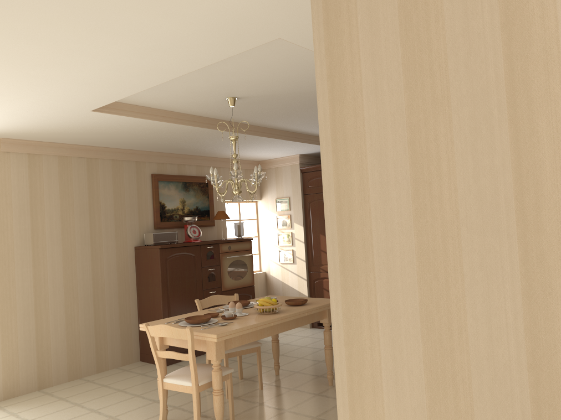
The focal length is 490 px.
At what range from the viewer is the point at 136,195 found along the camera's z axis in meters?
5.89

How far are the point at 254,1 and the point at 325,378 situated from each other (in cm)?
361

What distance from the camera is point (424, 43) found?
63.4 inches

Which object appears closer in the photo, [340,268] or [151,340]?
[340,268]

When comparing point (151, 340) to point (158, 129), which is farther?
point (158, 129)

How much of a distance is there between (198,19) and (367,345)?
1.69 meters

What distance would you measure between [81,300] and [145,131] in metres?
1.97

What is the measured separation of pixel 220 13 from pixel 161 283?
149 inches

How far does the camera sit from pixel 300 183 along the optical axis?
7.09 metres

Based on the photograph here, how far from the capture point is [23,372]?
15.7 feet

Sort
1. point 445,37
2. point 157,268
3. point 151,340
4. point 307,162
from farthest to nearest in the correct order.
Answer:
point 307,162
point 157,268
point 151,340
point 445,37

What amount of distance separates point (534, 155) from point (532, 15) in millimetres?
401

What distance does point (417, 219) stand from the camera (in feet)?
5.36

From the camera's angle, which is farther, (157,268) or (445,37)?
(157,268)

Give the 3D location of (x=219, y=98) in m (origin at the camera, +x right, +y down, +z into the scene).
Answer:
(-0.52, -0.95, 4.19)

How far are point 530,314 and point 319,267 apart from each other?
5546 mm

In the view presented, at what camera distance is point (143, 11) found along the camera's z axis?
2.24 m

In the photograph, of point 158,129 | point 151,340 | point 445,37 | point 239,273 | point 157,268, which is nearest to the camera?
point 445,37

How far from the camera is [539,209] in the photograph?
1.40m

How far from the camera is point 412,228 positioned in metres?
1.65

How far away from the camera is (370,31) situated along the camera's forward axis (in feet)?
5.70

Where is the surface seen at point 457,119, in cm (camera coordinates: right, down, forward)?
(55, -28, 154)

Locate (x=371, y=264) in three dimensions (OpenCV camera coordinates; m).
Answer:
(0.32, 0.20, 1.75)
